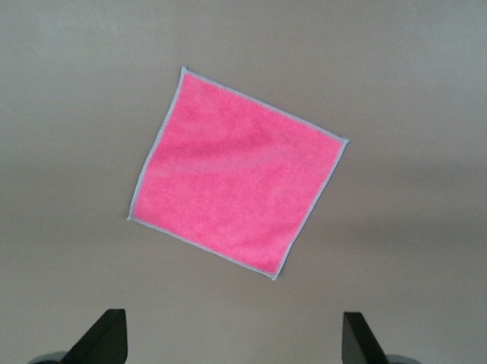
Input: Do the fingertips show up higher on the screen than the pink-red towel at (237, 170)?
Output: No.
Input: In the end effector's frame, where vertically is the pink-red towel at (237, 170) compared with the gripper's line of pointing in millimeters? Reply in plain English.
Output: According to the wrist camera, the pink-red towel at (237, 170) sits relative to the claw's center line at 40mm up.
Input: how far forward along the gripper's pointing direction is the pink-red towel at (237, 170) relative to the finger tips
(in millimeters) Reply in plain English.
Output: Along the gripper's pointing direction, the pink-red towel at (237, 170) lies ahead of the fingertips by 360mm.
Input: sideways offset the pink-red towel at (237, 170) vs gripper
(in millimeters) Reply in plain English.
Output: For the fingers to line up with the pink-red towel at (237, 170), the hand should shift 20mm to the left.
